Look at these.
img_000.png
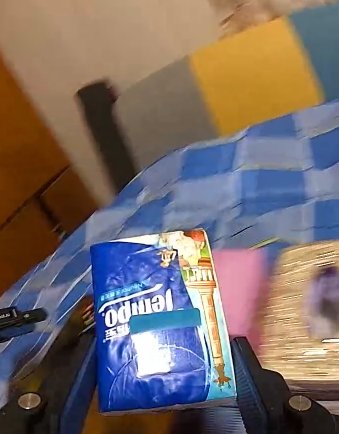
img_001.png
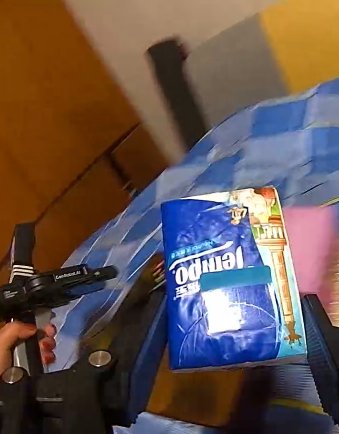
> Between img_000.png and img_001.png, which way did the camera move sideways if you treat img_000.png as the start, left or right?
Left
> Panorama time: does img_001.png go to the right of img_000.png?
No
